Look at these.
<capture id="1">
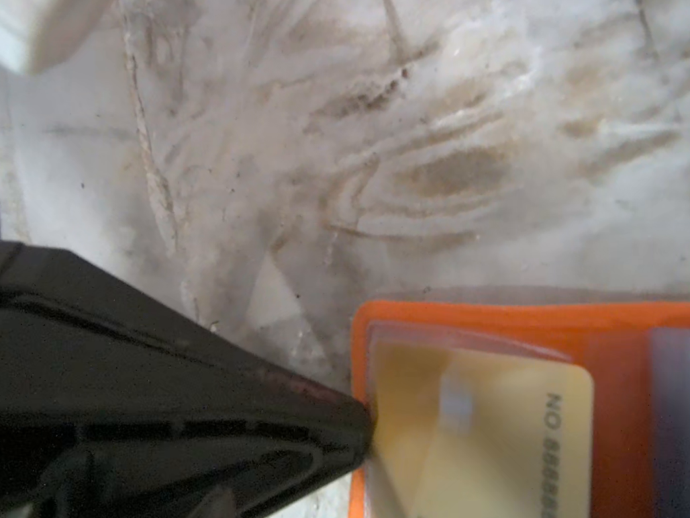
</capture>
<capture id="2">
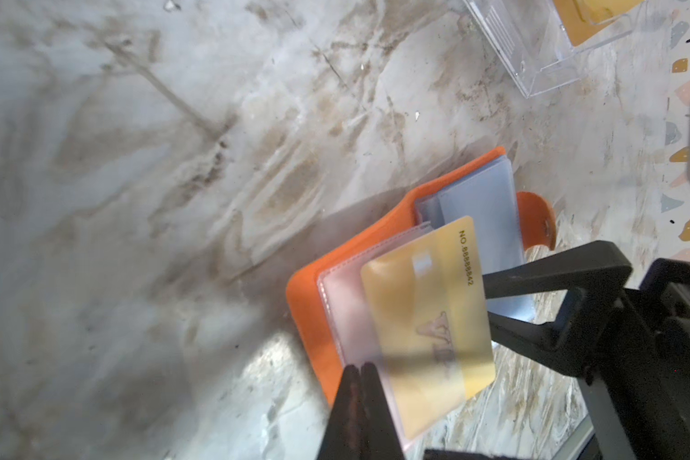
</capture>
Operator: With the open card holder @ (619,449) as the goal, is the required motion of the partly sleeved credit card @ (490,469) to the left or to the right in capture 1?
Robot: right
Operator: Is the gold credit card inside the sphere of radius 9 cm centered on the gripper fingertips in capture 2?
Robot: yes
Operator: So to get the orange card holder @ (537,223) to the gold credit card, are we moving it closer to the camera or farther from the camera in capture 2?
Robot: closer
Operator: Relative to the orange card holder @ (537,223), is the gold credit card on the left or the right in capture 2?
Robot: left
